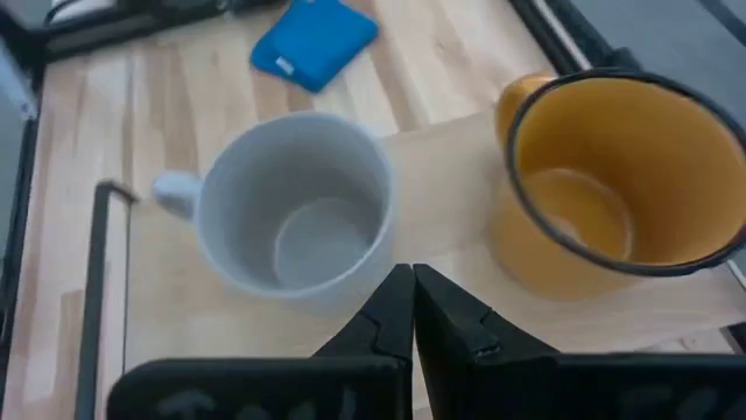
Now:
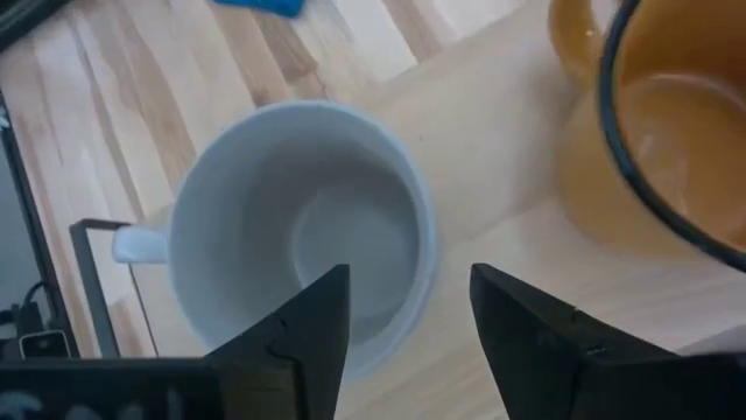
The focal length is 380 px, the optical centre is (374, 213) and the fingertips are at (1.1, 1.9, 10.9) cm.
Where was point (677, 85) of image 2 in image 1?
[572, 179]
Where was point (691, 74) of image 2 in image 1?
[580, 171]
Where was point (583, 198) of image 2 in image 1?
[504, 239]
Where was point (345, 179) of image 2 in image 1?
[332, 195]
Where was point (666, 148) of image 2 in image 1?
[566, 224]
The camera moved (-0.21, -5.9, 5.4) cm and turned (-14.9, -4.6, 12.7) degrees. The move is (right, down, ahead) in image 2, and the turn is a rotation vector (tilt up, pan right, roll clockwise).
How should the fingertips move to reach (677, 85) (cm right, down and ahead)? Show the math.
Match in image 1: (572, 179)
Lens distortion: small
With the camera's turn undone = (572, 179) rotated by (14.9, 4.6, -12.7) degrees = (604, 17)
Parallax in x = 604 - 677 = -73 px
Pixels from centre = 604 - 374 = 230 px
Depth = (focal length · move right - pixels from centre · move ahead) / parallax = (380 · (-0.21) - 230 · 5.4) / (-73) = (-79.8 - 1242) / (-73) = -1321.8 / (-73) = 18.1 cm
Right of the camera ≈ 14.7 cm
Down from the camera ≈ -6.2 cm
Offset = (right, down, depth) - fingertips = (14.7, -6.2, 18.1) - (1.1, 1.9, 10.9) = (13.6, -8.1, 7.2) cm
Would closing now pinch that exact spot? no
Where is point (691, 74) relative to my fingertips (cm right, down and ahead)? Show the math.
Match in image 1: (580, 171)
Lens distortion: small
With the camera's turn undone = (580, 171) rotated by (14.9, 4.6, -12.7) degrees = (613, 5)
Parallax in x = 613 - 691 = -78 px
Pixels from centre = 613 - 374 = 239 px
Depth = (focal length · move right - pixels from centre · move ahead) / parallax = (380 · (-0.21) - 239 · 5.4) / (-78) = (-79.8 - 1290.6) / (-78) = -1370.4 / (-78) = 17.6 cm
Right of the camera ≈ 14.9 cm
Down from the camera ≈ -6.5 cm
Offset = (right, down, depth) - fingertips = (14.9, -6.5, 17.6) - (1.1, 1.9, 10.9) = (13.8, -8.4, 6.7) cm
Would closing now pinch that exact spot? no
